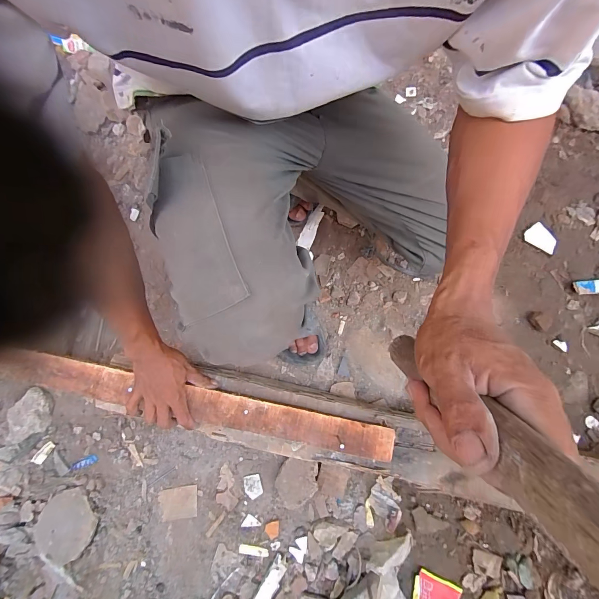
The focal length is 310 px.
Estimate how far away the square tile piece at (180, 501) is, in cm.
61.8
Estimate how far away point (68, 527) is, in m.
0.585
